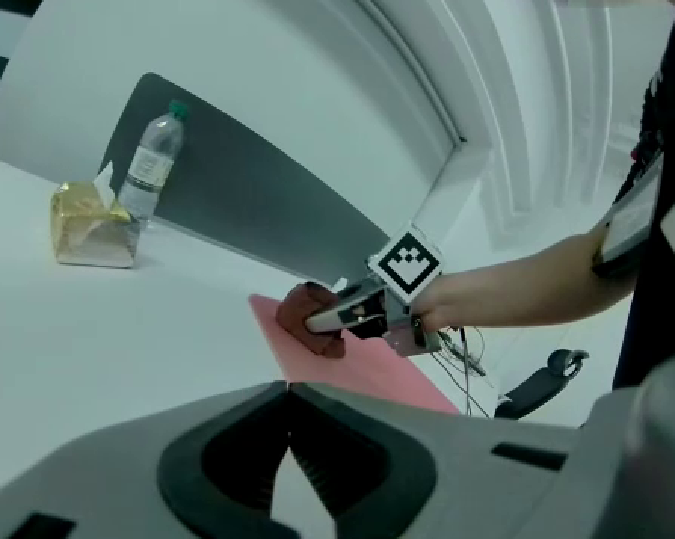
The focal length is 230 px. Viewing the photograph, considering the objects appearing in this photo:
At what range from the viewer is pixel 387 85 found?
2.680ft

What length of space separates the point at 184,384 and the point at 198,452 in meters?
0.139

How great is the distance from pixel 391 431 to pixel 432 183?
55.98 inches

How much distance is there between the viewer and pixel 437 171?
49.13 inches

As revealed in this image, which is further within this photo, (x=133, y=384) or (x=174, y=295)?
(x=174, y=295)

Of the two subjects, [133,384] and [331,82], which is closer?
[133,384]

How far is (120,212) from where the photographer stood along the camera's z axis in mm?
175

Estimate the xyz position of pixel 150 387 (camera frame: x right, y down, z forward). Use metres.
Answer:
(-0.134, 0.088, 0.120)

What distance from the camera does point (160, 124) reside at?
9.43 inches

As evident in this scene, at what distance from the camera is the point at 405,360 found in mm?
568

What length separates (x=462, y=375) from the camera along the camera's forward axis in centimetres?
83.5

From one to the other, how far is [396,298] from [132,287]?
301 millimetres

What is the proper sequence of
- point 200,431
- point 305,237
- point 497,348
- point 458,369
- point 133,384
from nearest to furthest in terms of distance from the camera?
point 200,431
point 133,384
point 305,237
point 458,369
point 497,348

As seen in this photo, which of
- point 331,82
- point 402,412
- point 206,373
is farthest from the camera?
point 331,82

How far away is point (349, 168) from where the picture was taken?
2.907 feet

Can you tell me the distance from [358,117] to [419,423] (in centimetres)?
98.0

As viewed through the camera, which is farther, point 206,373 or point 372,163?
point 372,163

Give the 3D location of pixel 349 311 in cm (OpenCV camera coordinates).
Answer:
(1.6, 5.3, 28.8)

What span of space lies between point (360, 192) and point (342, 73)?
1.558 feet

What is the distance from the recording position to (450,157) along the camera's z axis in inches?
49.70

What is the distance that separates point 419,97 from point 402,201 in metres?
0.519

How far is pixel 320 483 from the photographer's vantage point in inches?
3.20

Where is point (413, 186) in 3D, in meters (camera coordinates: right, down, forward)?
(0.403, -0.432, 1.168)
